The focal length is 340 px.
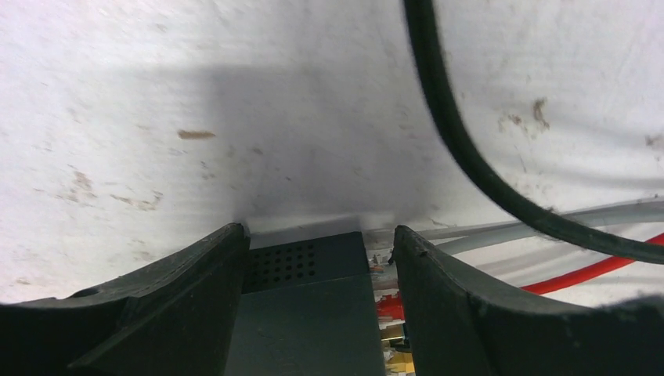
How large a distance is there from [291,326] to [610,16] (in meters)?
0.16

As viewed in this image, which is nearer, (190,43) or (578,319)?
(578,319)

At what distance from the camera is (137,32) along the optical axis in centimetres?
10.0

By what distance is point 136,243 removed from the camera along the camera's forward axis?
15.2 centimetres

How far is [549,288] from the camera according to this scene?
18.1 cm

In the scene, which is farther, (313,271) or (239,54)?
(313,271)

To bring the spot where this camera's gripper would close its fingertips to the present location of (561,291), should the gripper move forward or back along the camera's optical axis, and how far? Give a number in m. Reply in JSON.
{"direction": "forward", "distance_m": 0.048}

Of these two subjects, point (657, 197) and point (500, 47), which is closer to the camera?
point (500, 47)

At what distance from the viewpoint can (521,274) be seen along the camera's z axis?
0.18m

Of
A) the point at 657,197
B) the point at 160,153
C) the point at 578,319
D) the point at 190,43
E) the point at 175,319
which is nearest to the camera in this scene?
the point at 578,319

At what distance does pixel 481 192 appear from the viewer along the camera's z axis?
0.15 meters

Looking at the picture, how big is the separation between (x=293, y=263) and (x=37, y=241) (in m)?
0.11

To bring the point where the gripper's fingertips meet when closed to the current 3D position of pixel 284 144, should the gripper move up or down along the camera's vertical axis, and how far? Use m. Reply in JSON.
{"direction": "up", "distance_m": 0.035}

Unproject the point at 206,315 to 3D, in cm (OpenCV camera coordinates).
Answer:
(-3.8, 3.7, 10.3)

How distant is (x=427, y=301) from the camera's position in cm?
9.6

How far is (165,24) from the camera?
0.327 ft

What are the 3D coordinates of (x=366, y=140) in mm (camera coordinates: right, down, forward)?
(14, -19, 128)

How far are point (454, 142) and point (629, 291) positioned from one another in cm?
17.1

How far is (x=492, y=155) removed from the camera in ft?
0.45

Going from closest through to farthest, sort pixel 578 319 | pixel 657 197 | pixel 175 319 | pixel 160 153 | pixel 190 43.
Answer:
pixel 578 319, pixel 175 319, pixel 190 43, pixel 160 153, pixel 657 197

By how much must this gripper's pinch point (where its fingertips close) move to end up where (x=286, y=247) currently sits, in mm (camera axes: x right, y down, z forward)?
(-15, 8, 6)

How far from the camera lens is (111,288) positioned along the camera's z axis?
7.7 centimetres

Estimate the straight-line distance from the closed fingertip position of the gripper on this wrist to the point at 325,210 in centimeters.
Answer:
1.0

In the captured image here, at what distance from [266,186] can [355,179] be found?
0.119ft

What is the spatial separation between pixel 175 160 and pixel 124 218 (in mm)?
40

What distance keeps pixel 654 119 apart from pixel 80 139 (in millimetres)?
216

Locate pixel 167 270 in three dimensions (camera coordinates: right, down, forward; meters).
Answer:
(-0.043, 0.021, 0.090)
